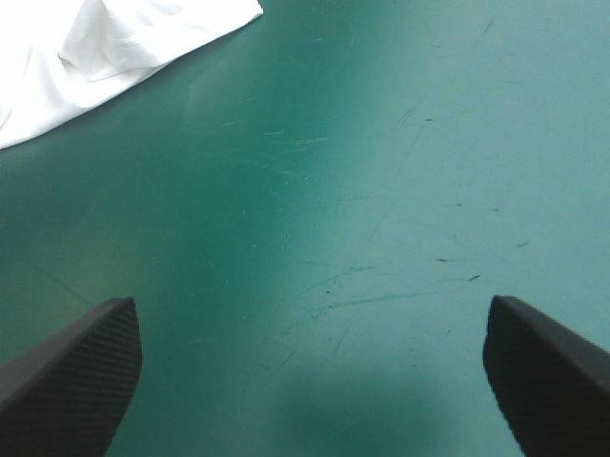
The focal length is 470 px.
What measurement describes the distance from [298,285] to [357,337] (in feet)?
0.141

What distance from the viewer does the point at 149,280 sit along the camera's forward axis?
10.88 inches

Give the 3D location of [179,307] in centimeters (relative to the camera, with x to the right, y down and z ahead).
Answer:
(-7.1, 5.7, 26.9)

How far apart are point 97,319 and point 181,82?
0.817ft

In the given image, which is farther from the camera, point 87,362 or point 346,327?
point 346,327

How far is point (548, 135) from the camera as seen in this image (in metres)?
0.280

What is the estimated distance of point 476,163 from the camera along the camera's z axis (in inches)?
10.96

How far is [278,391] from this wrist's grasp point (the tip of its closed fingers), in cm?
14.1

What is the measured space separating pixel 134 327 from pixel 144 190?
0.625 ft

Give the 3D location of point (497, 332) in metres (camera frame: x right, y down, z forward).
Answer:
(0.047, 0.031, 0.114)

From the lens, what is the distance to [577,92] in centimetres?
28.8

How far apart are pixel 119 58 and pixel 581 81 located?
0.966 feet

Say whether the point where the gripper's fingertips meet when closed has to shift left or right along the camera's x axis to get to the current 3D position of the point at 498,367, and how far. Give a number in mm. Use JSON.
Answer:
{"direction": "right", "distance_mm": 45}

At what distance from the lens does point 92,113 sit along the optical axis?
1.063 feet

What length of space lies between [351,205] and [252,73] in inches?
4.60

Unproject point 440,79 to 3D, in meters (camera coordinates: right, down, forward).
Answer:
(0.087, -0.081, 0.302)

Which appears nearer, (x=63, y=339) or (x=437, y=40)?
(x=63, y=339)

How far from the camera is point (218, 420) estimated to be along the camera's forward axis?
0.245 metres

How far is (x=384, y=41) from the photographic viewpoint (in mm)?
317

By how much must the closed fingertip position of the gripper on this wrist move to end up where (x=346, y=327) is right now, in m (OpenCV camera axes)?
(0.021, 0.033, 0.132)

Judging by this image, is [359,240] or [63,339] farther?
[359,240]

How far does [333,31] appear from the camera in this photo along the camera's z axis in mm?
324

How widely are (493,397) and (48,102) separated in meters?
0.322

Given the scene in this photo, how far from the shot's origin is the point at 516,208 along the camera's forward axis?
0.266 meters

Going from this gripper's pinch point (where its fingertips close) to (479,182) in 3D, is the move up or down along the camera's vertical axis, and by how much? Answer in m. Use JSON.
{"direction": "up", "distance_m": 0.046}
